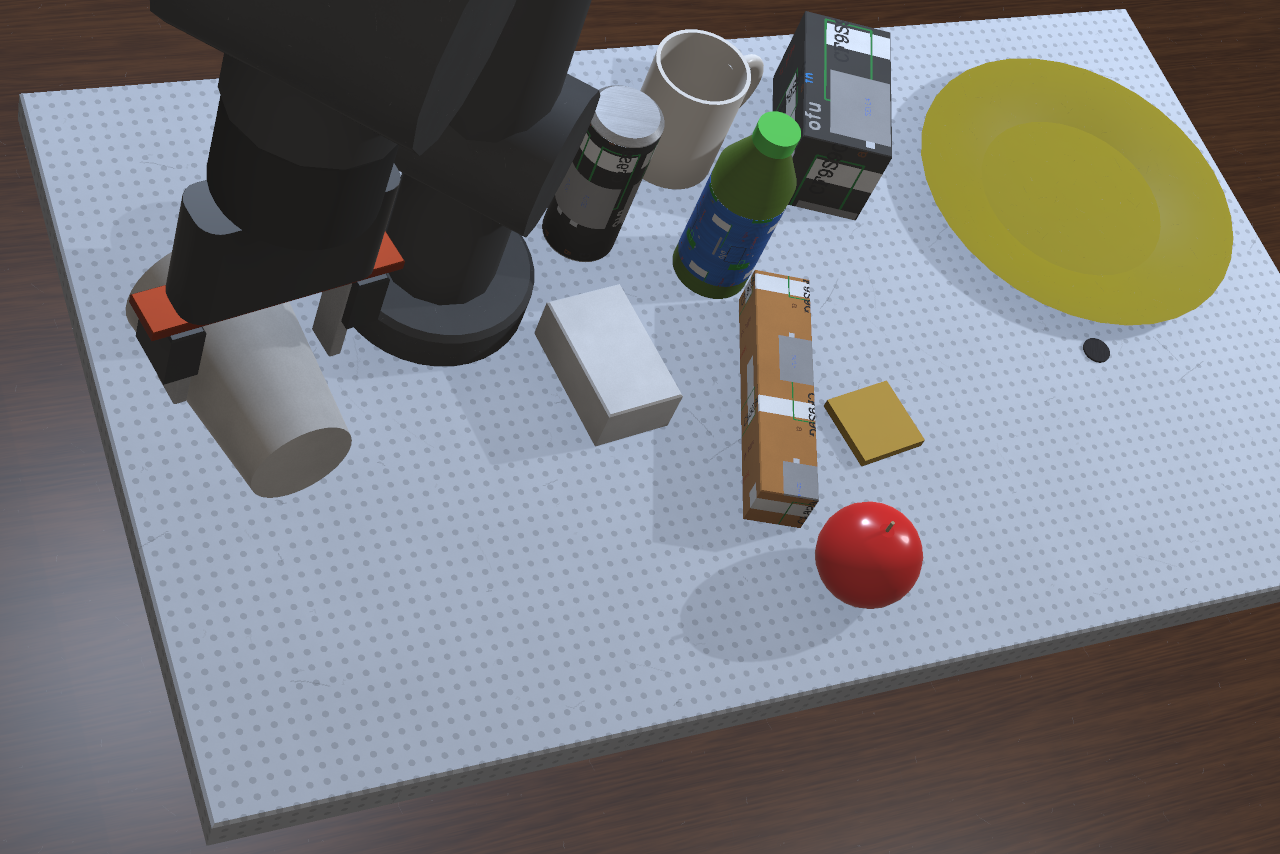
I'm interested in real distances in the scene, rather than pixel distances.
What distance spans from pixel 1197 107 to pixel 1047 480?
6.002 ft

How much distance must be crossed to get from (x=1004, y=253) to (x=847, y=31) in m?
0.204

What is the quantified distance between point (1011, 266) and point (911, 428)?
0.601 feet

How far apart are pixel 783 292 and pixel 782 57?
268 millimetres

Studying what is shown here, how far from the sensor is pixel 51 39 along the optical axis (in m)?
2.611

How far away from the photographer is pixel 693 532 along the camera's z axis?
1.375m

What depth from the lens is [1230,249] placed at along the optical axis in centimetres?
164.0

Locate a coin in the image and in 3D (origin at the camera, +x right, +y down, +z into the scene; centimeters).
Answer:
(1096, 350), at (34.1, -5.7, 156.2)

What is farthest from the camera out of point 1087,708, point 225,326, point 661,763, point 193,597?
point 1087,708

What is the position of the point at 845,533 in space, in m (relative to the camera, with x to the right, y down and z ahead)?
(0.132, 0.068, 1.339)

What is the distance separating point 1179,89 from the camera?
10.367 feet

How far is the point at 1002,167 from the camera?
5.374 ft

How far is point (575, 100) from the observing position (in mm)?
1248

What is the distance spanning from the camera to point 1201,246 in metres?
1.639

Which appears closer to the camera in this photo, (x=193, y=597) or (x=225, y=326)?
(x=225, y=326)

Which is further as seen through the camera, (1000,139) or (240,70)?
(1000,139)

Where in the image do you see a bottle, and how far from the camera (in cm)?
(739, 209), 140.9 cm

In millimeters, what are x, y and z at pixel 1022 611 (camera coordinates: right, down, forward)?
(259, 125, 1415)

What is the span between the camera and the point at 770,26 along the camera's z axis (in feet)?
9.796
